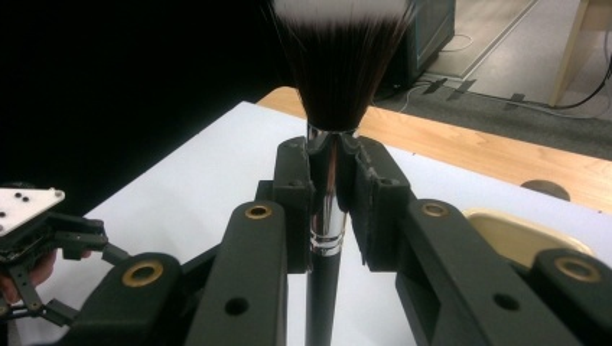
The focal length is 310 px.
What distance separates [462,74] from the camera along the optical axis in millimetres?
1743

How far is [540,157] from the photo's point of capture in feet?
1.312

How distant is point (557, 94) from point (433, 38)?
709mm

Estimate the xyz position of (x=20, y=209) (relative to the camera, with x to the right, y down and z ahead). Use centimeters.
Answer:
(-25.4, 3.3, 27.8)

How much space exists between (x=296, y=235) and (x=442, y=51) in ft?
7.317

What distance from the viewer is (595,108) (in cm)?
131.1

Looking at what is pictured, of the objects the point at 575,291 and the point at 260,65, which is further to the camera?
the point at 260,65

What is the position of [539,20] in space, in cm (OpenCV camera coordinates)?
(144.9, -94.4, 193.2)

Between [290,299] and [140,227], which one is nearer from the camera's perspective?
[290,299]

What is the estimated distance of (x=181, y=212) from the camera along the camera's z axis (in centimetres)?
47.1

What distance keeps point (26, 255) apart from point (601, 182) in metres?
0.616

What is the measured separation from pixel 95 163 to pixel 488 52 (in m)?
2.039

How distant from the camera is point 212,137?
595 mm

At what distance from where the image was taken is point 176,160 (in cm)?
57.1

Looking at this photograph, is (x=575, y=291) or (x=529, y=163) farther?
(x=529, y=163)

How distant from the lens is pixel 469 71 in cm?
174.6

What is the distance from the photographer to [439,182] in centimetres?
38.7

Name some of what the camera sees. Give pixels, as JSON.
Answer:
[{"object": "bristles", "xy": [339, 65]}]
